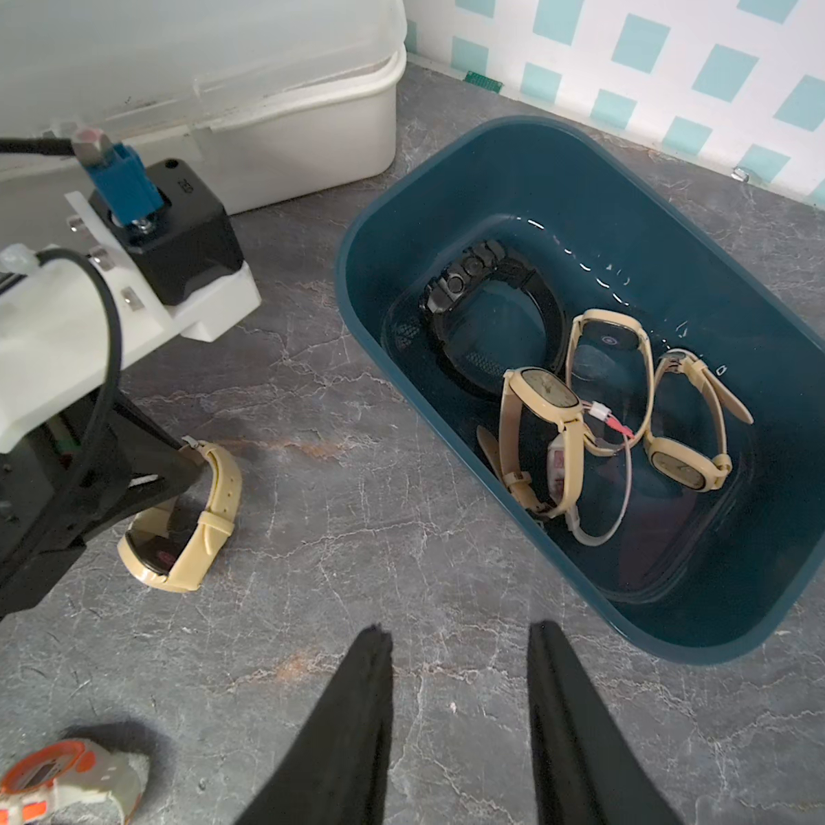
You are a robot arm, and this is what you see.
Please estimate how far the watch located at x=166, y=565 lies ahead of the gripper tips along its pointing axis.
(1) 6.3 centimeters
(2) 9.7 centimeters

(2)

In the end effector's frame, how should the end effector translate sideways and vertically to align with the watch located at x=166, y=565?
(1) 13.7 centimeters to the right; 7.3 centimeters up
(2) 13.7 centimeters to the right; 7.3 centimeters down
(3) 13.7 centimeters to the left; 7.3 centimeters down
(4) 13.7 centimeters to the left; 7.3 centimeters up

(3)

